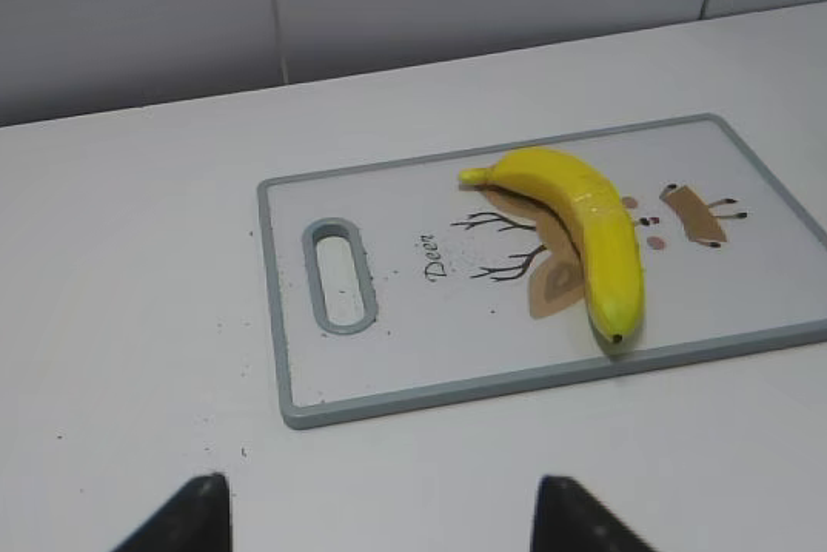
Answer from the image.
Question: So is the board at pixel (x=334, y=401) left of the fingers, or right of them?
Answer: Left

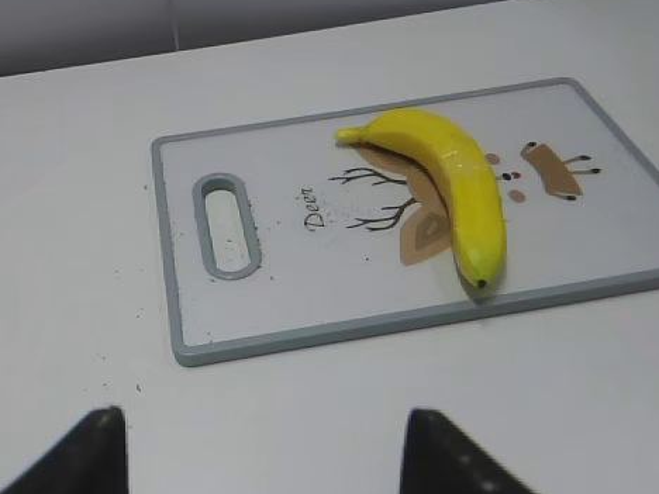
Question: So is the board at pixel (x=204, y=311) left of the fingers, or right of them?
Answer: Left

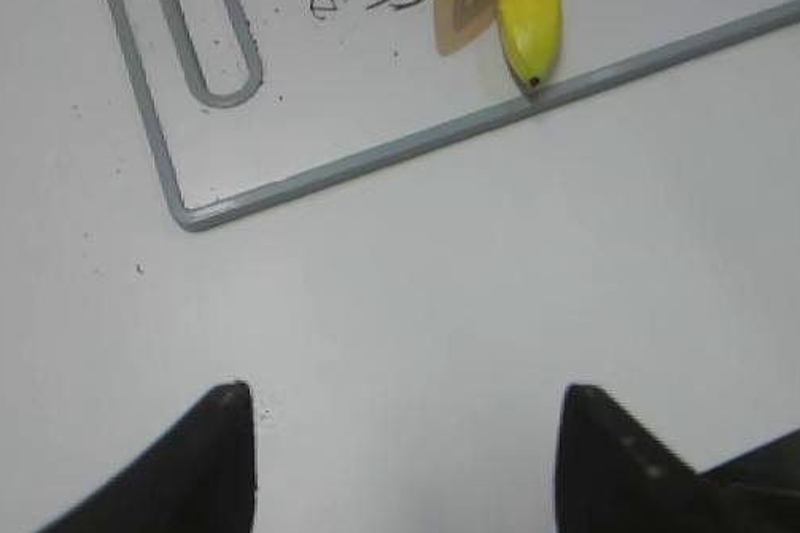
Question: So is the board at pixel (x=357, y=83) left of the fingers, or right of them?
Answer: Left

